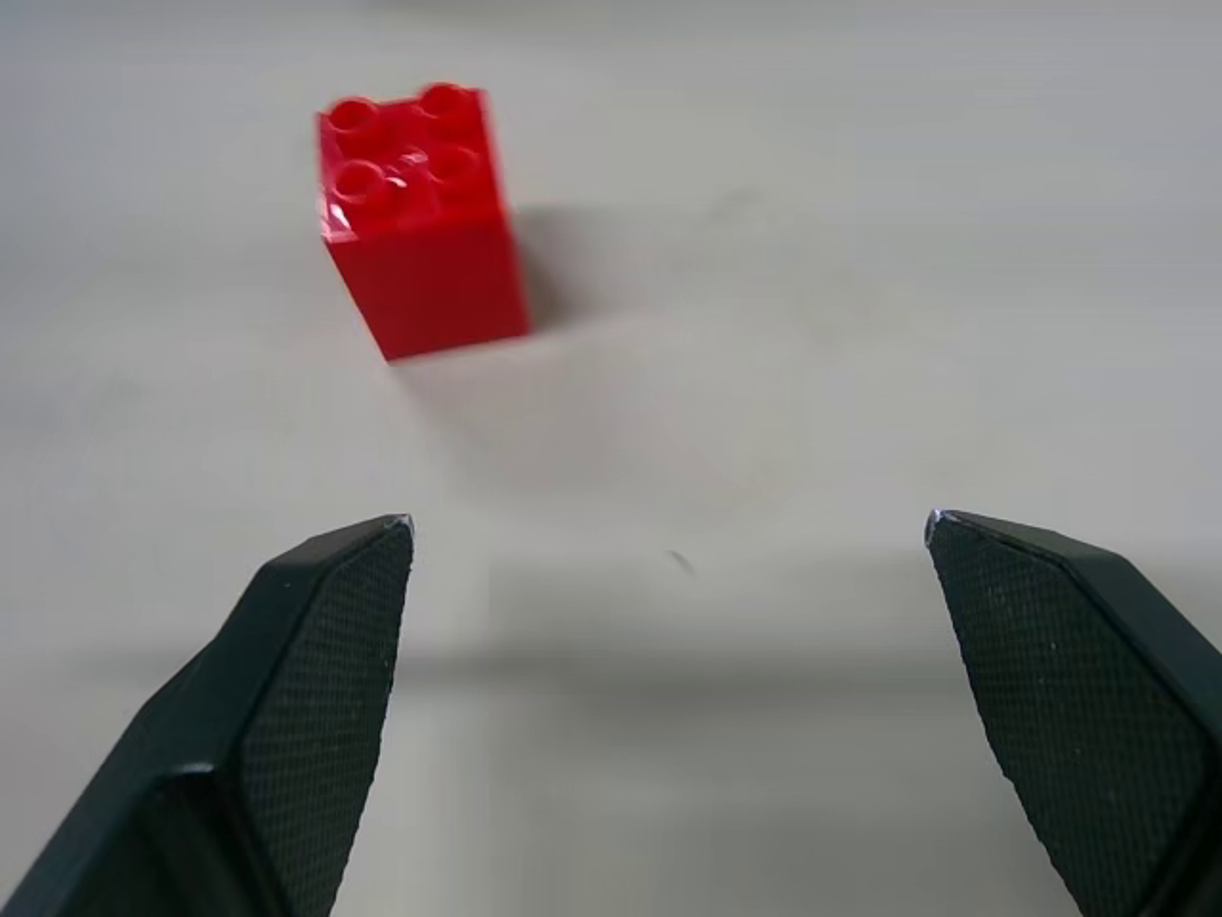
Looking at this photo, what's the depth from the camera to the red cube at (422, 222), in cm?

I'd say 13.0 centimetres.

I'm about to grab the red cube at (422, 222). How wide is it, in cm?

That'd be about 3.1 centimetres.

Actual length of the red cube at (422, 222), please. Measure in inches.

I'd say 1.9 inches.

